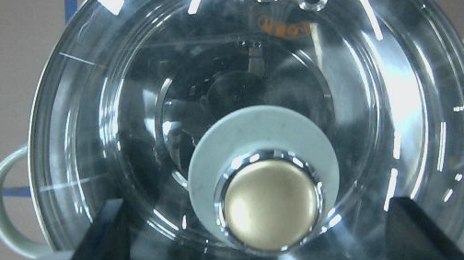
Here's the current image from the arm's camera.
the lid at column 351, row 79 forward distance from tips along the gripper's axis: 135 mm.
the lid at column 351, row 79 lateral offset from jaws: 69 mm right.
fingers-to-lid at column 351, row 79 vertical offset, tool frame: 29 mm up.
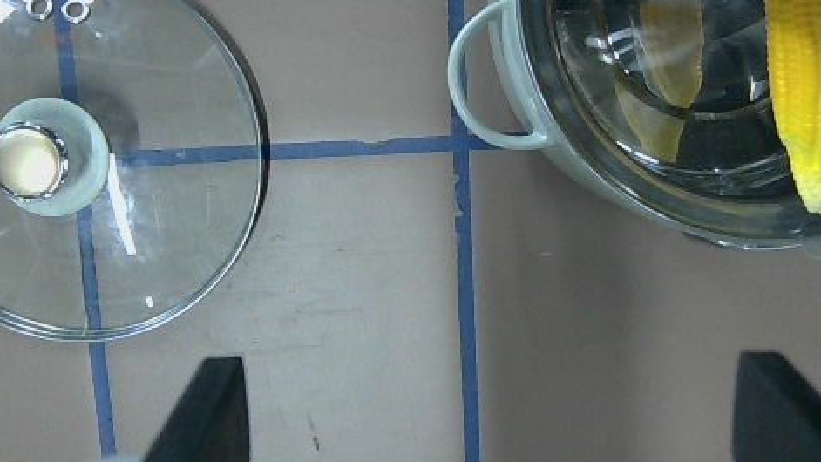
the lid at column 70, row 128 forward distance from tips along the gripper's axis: 301 mm.
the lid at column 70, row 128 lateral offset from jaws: 221 mm left.
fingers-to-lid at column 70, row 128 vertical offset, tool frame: 4 mm up.
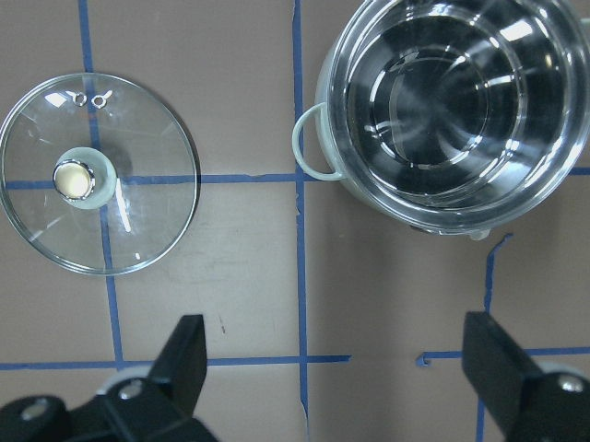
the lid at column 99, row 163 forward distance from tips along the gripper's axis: 317 mm.
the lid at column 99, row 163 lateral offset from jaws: 240 mm left.
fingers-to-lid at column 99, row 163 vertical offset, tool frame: 34 mm up.
